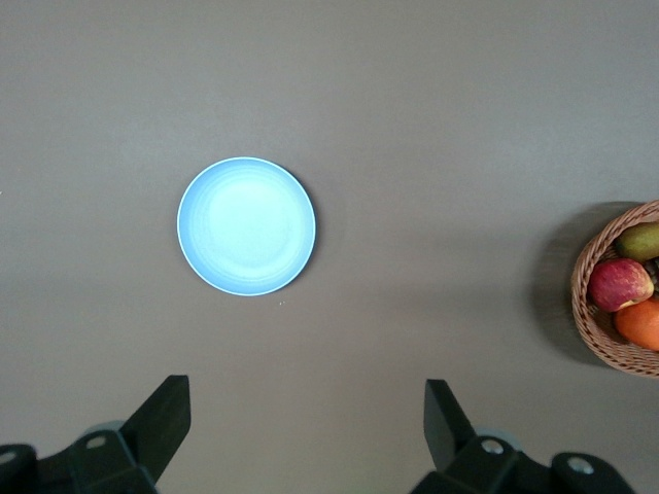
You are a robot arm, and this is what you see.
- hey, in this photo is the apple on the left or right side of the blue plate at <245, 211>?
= right
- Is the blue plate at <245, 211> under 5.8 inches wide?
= no
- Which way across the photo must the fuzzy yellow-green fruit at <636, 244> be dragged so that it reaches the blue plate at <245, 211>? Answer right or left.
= left
